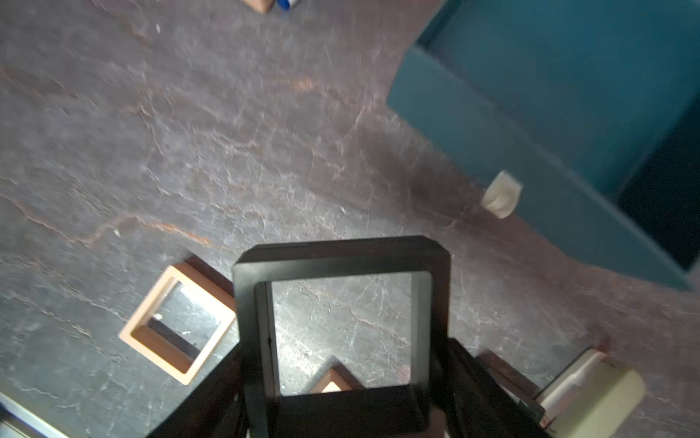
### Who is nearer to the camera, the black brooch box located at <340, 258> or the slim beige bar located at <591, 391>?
the black brooch box

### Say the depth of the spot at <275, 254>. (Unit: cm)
7.7 centimetres

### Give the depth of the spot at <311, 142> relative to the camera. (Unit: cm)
24.0 centimetres

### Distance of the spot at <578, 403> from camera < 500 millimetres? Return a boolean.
true

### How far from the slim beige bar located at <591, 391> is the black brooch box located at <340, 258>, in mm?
308 millimetres

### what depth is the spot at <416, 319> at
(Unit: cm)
8.7 centimetres

